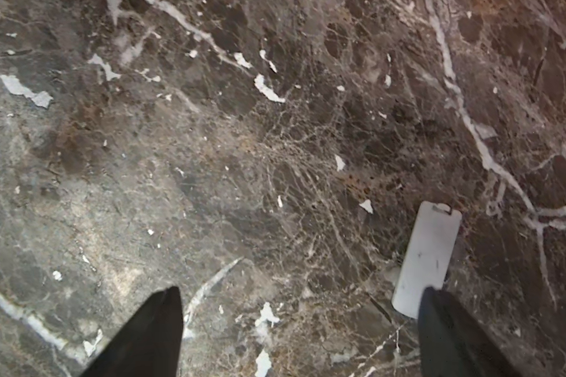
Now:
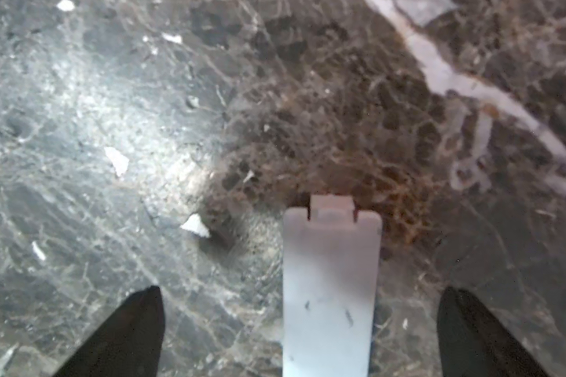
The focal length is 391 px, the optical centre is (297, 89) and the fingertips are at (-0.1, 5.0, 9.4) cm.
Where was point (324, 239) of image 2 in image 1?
[436, 219]
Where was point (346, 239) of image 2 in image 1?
[446, 222]
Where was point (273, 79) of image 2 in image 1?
[420, 144]
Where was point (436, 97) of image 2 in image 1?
[485, 170]
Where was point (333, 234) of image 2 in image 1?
[441, 218]
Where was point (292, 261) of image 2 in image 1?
[418, 228]
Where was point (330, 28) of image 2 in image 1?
[448, 130]
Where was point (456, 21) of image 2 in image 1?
[496, 141]
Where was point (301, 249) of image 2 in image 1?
[425, 223]
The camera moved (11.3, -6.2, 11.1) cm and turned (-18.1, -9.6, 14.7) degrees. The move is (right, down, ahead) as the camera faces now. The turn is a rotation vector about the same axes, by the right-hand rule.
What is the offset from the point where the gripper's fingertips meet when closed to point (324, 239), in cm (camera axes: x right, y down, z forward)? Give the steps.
Match in image 1: (436, 219)
Lens distortion: small
Without the rotation = (436, 219) rotated by (18.1, 9.6, -14.7) degrees = (522, 48)
Disparity in x = 522 - 324 = 198 px
Pixels from centre = 522 - 297 = 225 px
Depth = (focal length * move right - pixels from centre * move ahead) / disparity = (391 * 11.3 - 225 * 11.1) / 198 = (4418.3 - 2497.5) / 198 = 1920.8 / 198 = 9.7 cm
Right of the camera: about 0.7 cm
Down from the camera: about 3.5 cm
From the fingertips = (right, down, depth) - fingertips = (0.7, 3.5, 9.7) - (-0.1, 5.0, 9.4) = (0.8, -1.5, 0.3) cm
Between the fingers? maybe
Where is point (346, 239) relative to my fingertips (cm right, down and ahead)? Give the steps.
Match in image 1: (446, 222)
Lens distortion: small
Without the rotation = (446, 222) rotated by (18.1, 9.6, -14.7) degrees = (534, 48)
Disparity in y = 48 - 239 = -191 px
Pixels from centre = 48 - 89 = -41 px
Depth = (focal length * move down - pixels from centre * move ahead) / disparity = (391 * (-6.2) - (-41) * 11.1) / (-191) = (-2424.2 - (-455.1)) / (-191) = -1969.1 / (-191) = 10.3 cm
Right of the camera: about 1.3 cm
Down from the camera: about 3.7 cm
From the fingertips = (right, down, depth) - fingertips = (1.3, 3.7, 10.3) - (-0.1, 5.0, 9.4) = (1.4, -1.3, 0.9) cm
Between the fingers? maybe
